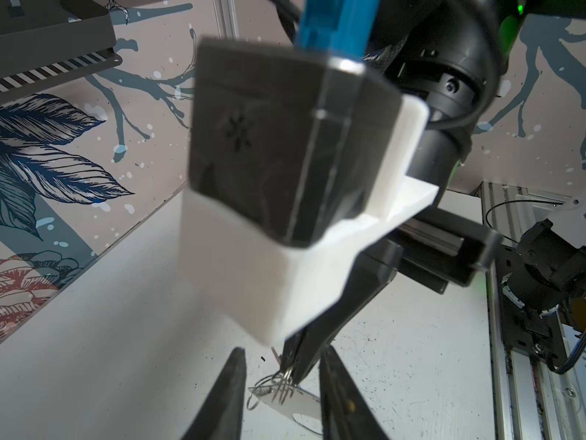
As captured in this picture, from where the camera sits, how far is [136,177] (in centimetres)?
58.2

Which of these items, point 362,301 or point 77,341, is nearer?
point 362,301

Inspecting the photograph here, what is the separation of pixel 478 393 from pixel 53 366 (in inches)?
24.52

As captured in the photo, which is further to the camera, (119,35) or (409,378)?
(119,35)

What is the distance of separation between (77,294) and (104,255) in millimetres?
109

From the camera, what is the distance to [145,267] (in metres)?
0.495

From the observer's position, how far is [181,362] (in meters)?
0.375

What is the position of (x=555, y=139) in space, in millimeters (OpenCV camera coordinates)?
(547, -159, 543)

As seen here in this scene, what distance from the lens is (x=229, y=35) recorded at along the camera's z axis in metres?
0.679

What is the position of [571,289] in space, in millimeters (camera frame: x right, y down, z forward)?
(372, 86, 353)

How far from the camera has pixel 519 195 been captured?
2.008 feet

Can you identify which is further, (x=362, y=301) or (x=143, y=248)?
(x=143, y=248)

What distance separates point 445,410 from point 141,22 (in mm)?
824

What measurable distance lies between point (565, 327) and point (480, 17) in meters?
0.504

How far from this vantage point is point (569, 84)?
48.4 cm

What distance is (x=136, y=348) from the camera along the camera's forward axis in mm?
390

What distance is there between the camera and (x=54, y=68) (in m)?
0.292

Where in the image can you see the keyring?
[286,398]
